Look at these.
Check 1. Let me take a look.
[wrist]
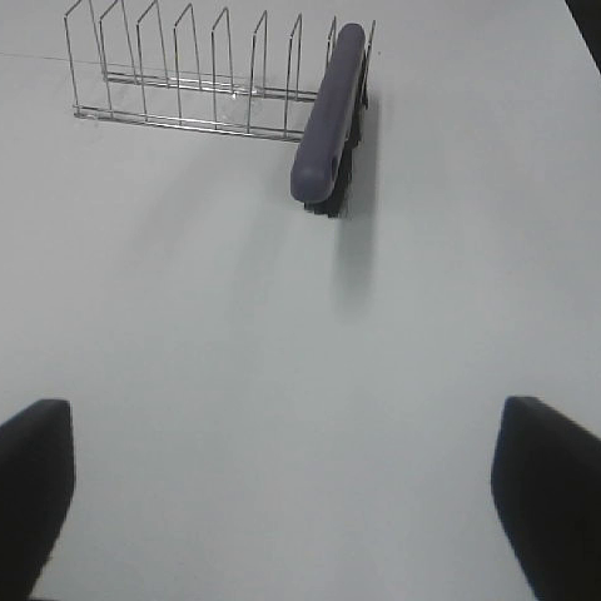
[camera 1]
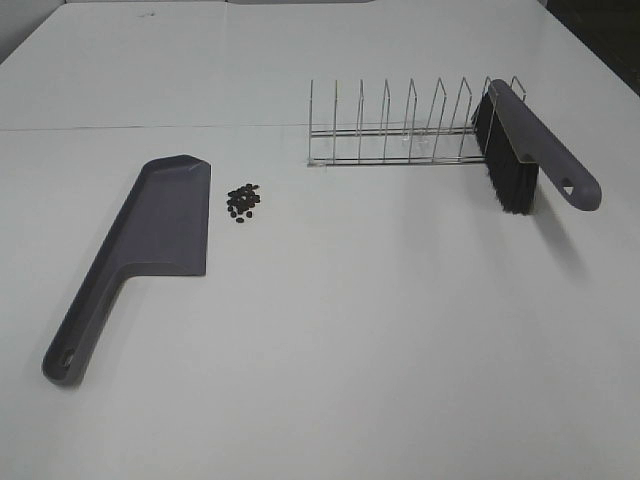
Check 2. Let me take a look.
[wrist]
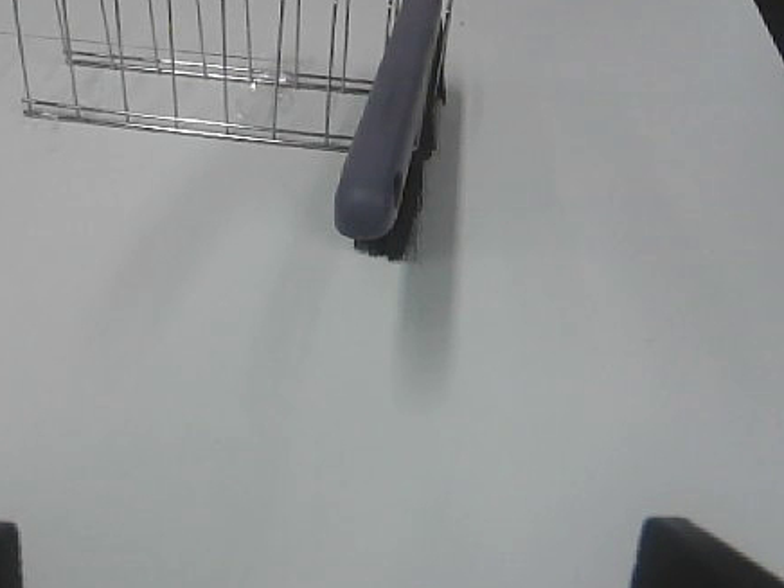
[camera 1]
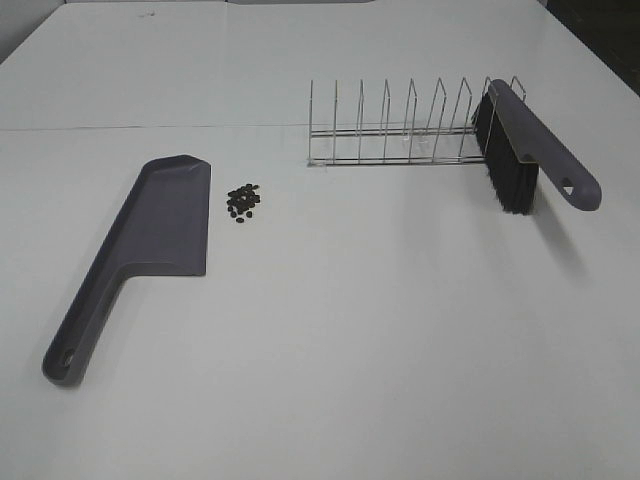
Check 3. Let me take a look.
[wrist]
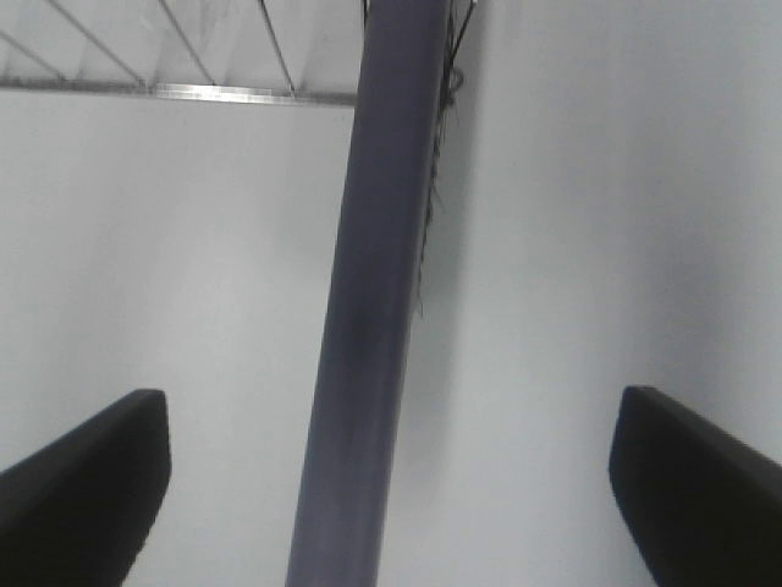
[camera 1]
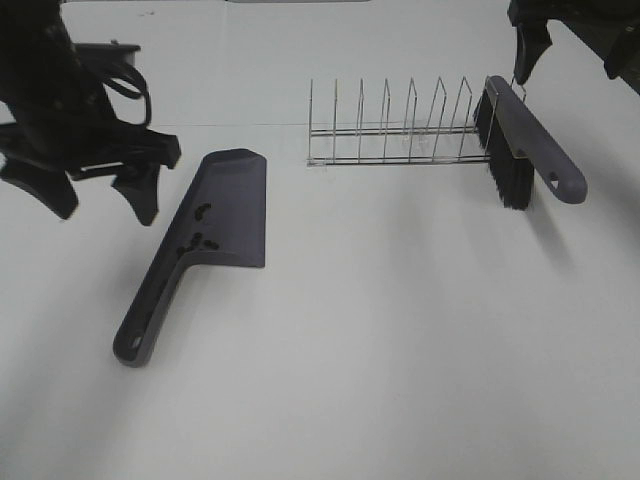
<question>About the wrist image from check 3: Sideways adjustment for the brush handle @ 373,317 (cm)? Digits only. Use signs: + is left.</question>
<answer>0.4</answer>
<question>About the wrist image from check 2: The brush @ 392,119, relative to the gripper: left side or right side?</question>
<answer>right</answer>
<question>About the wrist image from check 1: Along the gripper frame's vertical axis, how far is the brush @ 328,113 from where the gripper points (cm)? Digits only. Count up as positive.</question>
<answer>2.2</answer>
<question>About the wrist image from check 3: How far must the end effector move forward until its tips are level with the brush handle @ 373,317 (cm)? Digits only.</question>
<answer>8.4</answer>
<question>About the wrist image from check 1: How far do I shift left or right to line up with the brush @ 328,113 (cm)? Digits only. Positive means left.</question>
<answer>-4.0</answer>
